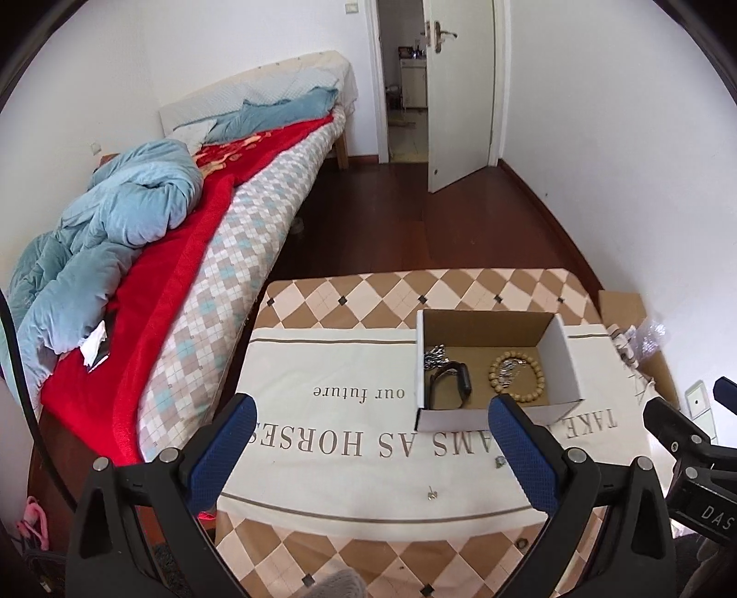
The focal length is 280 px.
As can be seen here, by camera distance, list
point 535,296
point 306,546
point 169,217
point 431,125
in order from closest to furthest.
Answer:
point 306,546 → point 535,296 → point 169,217 → point 431,125

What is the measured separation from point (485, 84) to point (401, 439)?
6.814ft

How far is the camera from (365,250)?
124.2cm

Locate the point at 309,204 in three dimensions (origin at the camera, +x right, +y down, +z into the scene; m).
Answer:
(-0.369, -0.645, 1.578)

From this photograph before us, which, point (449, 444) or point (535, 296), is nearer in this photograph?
point (449, 444)

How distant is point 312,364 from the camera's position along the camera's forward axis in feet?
1.192

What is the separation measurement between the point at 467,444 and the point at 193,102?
255.1 centimetres

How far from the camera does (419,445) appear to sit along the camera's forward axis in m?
0.283

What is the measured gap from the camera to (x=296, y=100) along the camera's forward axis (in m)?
1.355

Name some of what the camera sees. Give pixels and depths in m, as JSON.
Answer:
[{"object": "tiny stud", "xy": [432, 495], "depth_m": 0.245}]

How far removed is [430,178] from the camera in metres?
1.510

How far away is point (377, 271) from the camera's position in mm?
1144

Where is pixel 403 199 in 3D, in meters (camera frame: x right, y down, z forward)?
(0.186, -0.651, 1.533)

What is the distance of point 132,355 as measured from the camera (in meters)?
0.317

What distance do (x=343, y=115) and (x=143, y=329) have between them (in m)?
1.643

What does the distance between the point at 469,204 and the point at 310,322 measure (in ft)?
4.611

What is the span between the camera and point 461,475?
255 millimetres

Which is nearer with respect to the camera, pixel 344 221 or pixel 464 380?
pixel 464 380
